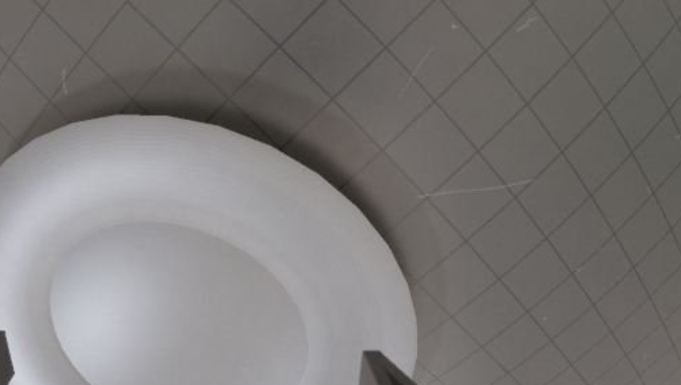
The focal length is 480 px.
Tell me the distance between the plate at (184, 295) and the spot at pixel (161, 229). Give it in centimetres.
around 3.7 centimeters
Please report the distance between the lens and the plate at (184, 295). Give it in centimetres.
around 22.2 centimeters
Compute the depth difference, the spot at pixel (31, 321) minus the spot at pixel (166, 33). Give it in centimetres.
around 4.4 centimeters
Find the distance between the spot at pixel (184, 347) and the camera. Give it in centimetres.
around 23.4 centimeters
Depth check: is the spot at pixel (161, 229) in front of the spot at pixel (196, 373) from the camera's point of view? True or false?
true
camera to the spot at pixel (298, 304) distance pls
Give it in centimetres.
around 22.5 centimeters
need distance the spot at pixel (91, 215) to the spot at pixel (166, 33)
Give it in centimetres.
around 9.3 centimeters
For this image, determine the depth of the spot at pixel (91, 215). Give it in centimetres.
around 20.1 centimeters
